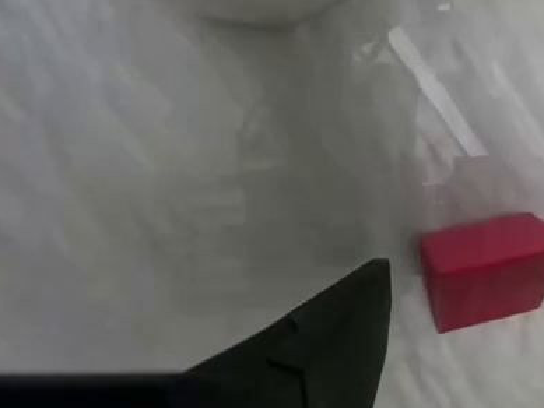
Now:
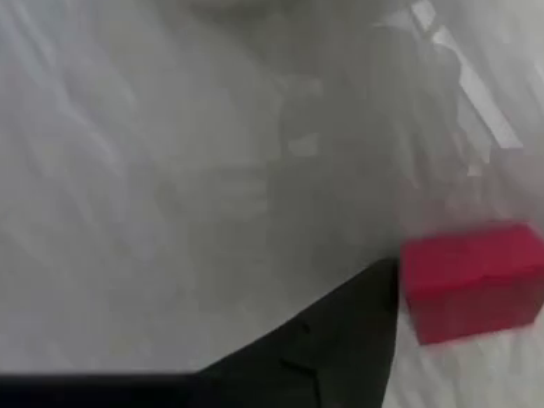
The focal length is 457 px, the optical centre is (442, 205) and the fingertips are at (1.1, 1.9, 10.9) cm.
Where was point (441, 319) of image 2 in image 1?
[460, 300]
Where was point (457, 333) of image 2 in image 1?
[473, 316]
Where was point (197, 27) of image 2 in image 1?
[217, 43]
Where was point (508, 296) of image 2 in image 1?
[521, 277]
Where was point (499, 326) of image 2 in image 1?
[511, 308]
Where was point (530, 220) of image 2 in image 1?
[535, 209]
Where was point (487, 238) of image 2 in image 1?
[496, 227]
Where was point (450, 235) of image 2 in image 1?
[461, 225]
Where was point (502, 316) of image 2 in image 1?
[515, 297]
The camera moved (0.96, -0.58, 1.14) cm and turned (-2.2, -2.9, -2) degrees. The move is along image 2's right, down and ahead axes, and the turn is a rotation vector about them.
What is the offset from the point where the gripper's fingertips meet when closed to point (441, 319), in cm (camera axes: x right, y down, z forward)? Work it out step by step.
In image 1: (460, 300)
Lens distortion: small
With the camera's turn undone = (460, 300) rotated by (2.2, 2.9, 2) degrees = (480, 283)
Disparity in x = 480 − 441 = 39 px
Pixels from centre = 480 − 442 = 38 px
Depth = (focal length × move right − pixels from centre × move ahead) ÷ disparity = (457 × 0.96 − 38 × 1.14) ÷ 39 = (438.72 − 43.32) ÷ 39 = 395.4 ÷ 39 = 10.1 cm
Right of the camera = (x − centre x) × depth ÷ focal length = (441 − 442) × 10.1 ÷ 457 = 0.0 cm
Down from the camera = (y − centre y) × depth ÷ focal length = (319 − 205) × 10.1 ÷ 457 = 2.5 cm
Offset = (right, down, depth) − fingertips = (0.0, 2.5, 10.1) − (1.1, 1.9, 10.9) = (-1.1, 0.6, -0.8) cm
Would closing now pinch that exact spot? yes
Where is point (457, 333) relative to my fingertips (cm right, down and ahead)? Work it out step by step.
In image 1: (473, 316)
Lens distortion: small
With the camera's turn undone = (473, 316) rotated by (2.2, 2.9, 2) degrees = (492, 299)
Disparity in x = 492 − 457 = 35 px
Pixels from centre = 492 − 442 = 50 px
Depth = (focal length × move right − pixels from centre × move ahead) ÷ disparity = (457 × 0.96 − 50 × 1.14) ÷ 35 = (438.72 − 57) ÷ 35 = 381.72 ÷ 35 = 10.9 cm
Right of the camera = (x − centre x) × depth ÷ focal length = (457 − 442) × 10.9 ÷ 457 = 0.4 cm
Down from the camera = (y − centre y) × depth ÷ focal length = (333 − 205) × 10.9 ÷ 457 = 3.1 cm
Offset = (right, down, depth) − fingertips = (0.4, 3.1, 10.9) − (1.1, 1.9, 10.9) = (-0.7, 1.2, 0.0) cm
Would closing now pinch that exact spot? maybe
